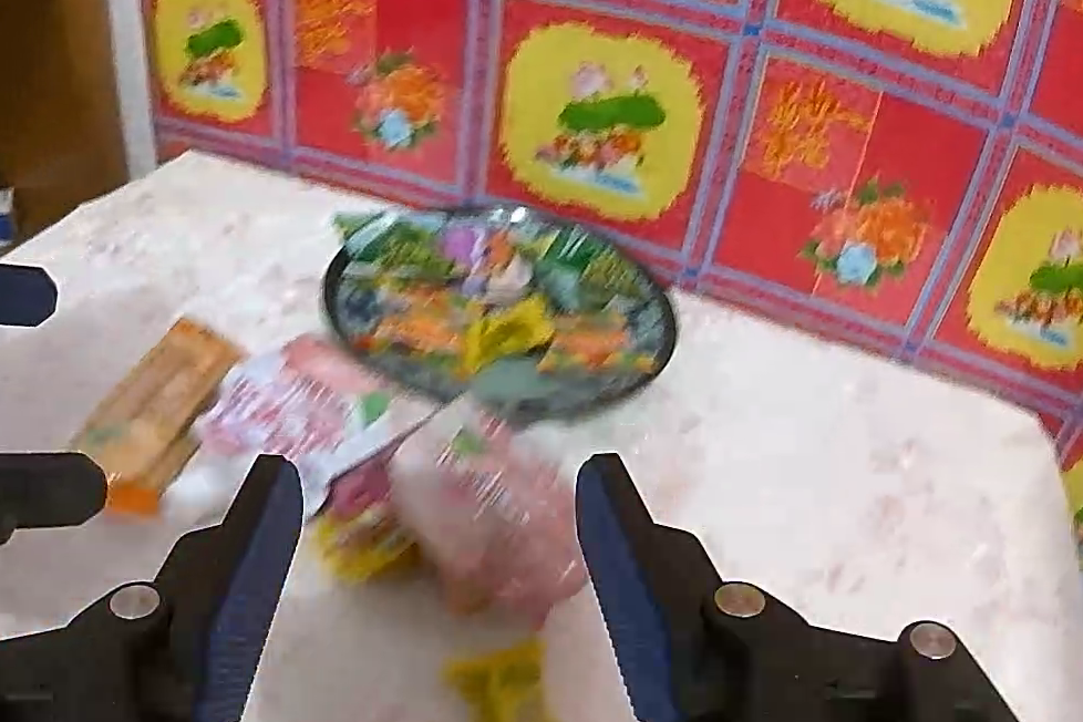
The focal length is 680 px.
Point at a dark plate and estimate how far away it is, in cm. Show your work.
Location: (400, 262)
Edges: (333, 261), (671, 357)
Size in pixels = sqrt((671 - 333)^2 + (357 - 261)^2) = 351 px
Actual size: about 17.2 cm
Distance from the camera = focal length * actual size / size in pixels = 680 * 17.2 / 351 = 33.3 cm
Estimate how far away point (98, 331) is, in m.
0.315
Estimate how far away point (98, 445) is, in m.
0.229
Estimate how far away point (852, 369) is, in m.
0.321
